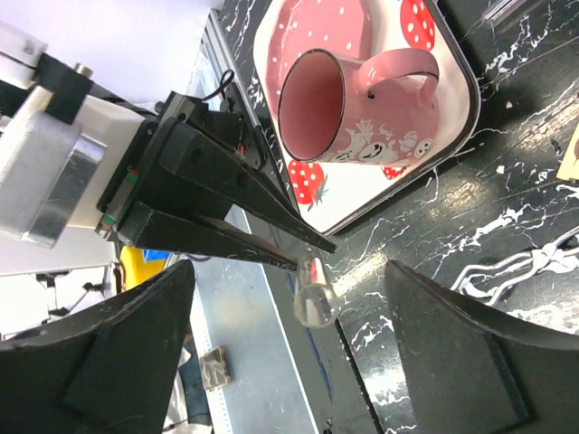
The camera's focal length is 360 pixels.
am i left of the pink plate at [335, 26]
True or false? True.
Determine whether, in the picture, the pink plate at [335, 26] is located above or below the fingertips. Above.
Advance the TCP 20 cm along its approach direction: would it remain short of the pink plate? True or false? True.
